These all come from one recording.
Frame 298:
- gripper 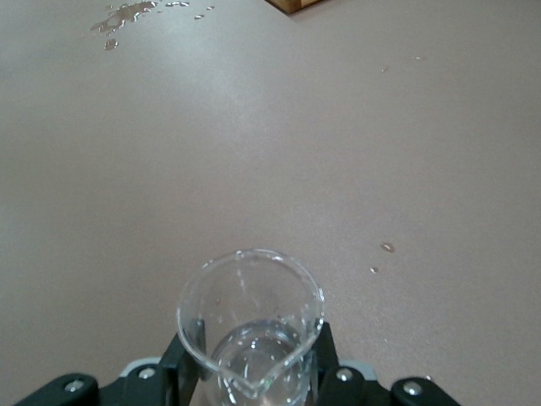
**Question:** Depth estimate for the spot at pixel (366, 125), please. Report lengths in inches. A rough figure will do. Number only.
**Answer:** 10

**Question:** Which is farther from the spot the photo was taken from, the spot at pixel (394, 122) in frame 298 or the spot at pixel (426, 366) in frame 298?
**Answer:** spot at pixel (394, 122) in frame 298

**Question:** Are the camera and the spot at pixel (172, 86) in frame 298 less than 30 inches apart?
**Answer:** Yes.

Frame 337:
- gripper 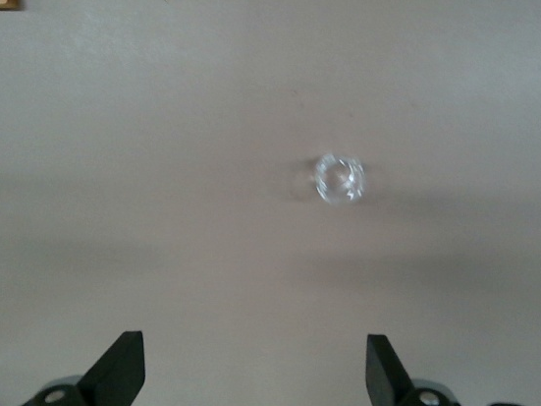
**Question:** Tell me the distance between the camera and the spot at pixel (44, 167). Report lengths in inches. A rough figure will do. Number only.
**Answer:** 18

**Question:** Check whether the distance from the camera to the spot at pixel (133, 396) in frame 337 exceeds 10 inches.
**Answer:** No.

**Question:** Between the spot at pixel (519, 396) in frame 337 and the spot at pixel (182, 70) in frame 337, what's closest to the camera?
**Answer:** spot at pixel (182, 70) in frame 337

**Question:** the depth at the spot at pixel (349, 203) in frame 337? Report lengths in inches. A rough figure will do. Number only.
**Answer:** 17

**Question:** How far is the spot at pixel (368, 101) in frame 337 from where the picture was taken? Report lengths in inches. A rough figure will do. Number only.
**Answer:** 16

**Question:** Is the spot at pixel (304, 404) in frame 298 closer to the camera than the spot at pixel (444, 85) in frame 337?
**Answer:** Yes.

